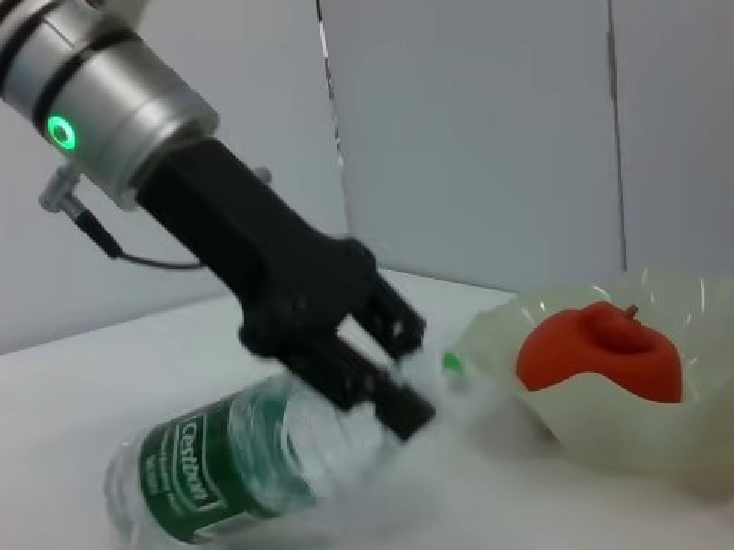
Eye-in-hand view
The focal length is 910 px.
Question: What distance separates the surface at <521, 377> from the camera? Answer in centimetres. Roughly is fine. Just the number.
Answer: 51

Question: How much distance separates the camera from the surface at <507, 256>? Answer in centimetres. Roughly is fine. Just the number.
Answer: 82

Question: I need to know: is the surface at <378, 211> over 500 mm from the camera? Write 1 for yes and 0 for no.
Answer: 1

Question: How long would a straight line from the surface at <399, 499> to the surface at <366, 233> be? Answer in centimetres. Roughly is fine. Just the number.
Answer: 58

